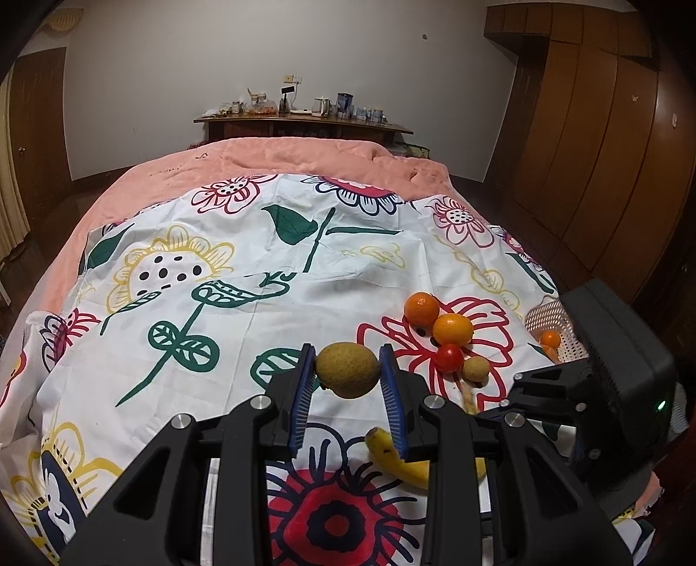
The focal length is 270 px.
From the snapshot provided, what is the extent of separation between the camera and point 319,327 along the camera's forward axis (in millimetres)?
236

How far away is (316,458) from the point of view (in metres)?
0.148

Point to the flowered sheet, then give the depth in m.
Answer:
[244,305], 0.224 m

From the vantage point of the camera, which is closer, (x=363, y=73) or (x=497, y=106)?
(x=363, y=73)

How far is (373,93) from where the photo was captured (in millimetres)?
2266

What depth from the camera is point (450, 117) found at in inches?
99.79

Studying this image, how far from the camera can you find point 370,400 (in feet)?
0.631

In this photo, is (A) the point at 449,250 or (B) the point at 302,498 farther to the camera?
(A) the point at 449,250

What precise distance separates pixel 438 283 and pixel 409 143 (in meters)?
2.934

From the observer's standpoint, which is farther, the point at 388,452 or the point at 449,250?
the point at 449,250

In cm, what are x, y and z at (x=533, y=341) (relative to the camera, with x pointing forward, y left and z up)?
(26.6, -23.2, -6.8)

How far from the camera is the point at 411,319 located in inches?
11.19

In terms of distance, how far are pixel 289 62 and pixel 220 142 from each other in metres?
1.676

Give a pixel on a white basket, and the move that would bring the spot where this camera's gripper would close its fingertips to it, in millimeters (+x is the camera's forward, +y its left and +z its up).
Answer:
[549, 325], offset (270, -391, -40)

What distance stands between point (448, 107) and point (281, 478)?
11.201ft

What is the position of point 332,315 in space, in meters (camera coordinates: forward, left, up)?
(0.259, 0.012, -0.028)

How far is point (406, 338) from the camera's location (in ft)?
0.878

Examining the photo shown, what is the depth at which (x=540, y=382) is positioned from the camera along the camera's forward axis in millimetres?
151

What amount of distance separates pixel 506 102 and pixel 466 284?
3.681m

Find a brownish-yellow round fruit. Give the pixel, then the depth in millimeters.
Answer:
(347,369), 109 millimeters
